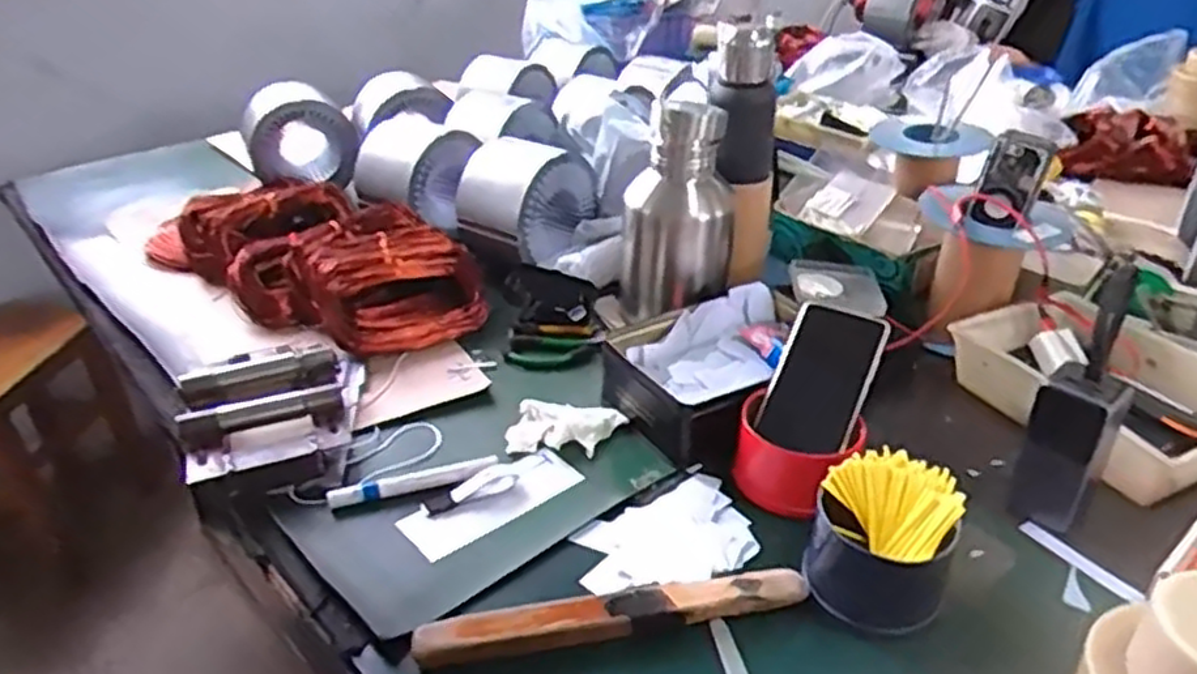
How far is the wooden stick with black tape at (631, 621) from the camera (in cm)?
58.8
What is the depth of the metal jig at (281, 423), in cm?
77.2
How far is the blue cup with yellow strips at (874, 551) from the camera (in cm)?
61.4
